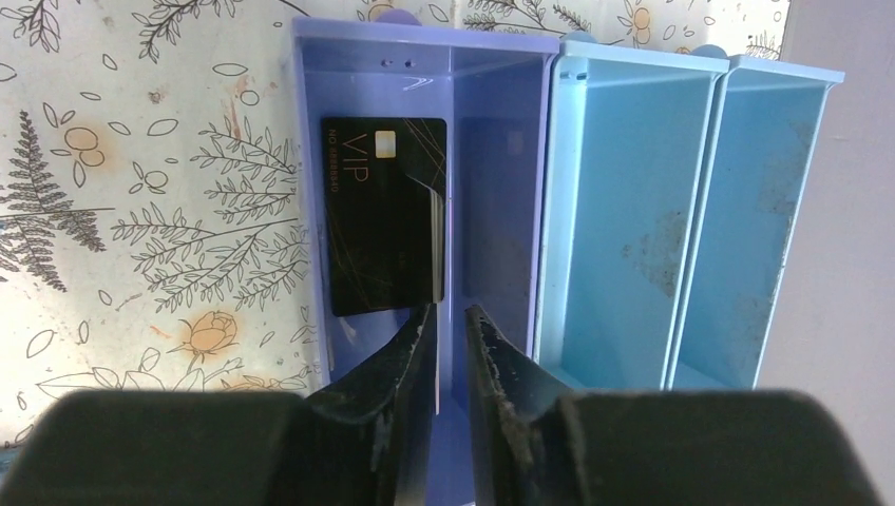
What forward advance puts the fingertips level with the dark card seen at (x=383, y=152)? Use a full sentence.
The remaining forward travel before the fingers are even with the dark card seen at (x=383, y=152) is 7.5 centimeters.
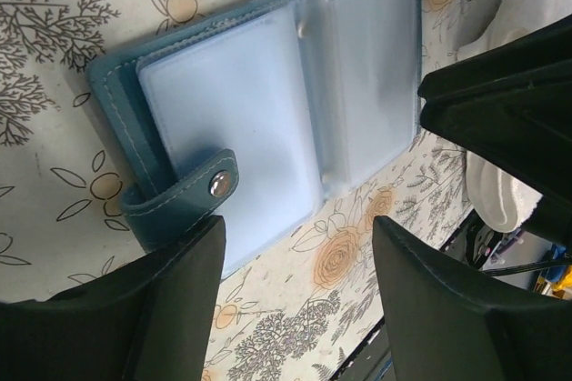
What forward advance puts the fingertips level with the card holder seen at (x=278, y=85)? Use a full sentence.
The remaining forward travel before the fingers are even with the card holder seen at (x=278, y=85) is 3.6 centimeters.
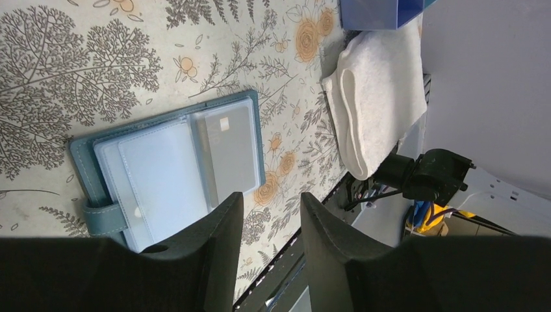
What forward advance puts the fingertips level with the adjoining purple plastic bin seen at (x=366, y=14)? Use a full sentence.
The remaining forward travel before the fingers are even with the adjoining purple plastic bin seen at (x=366, y=14) is 25.4 centimeters.
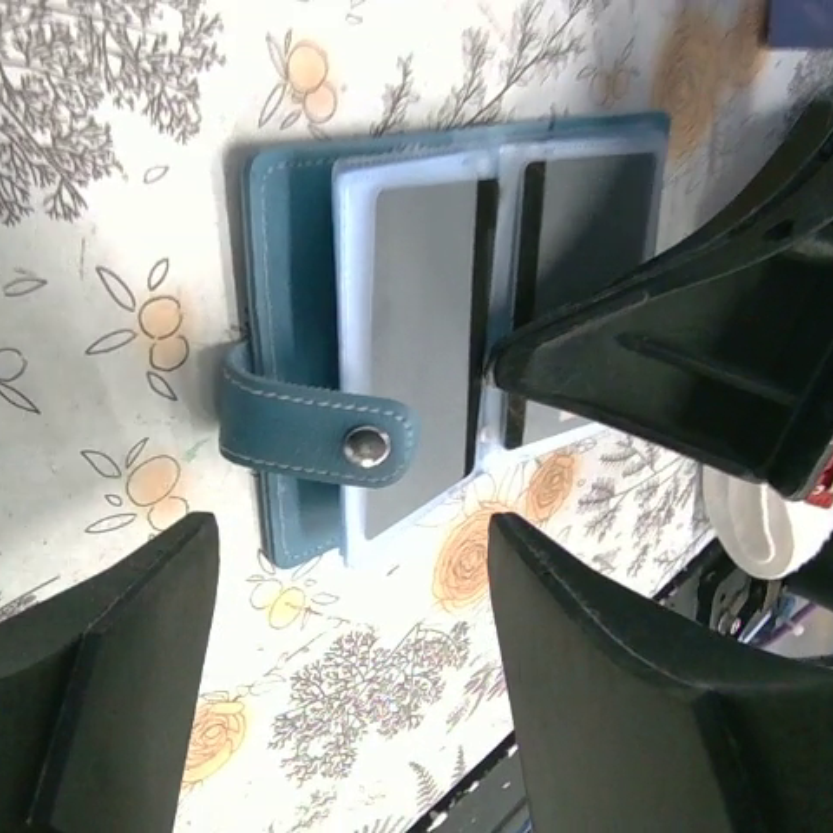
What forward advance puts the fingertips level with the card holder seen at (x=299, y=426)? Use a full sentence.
The remaining forward travel before the fingers are even with the card holder seen at (x=299, y=426) is 2.2 centimeters.
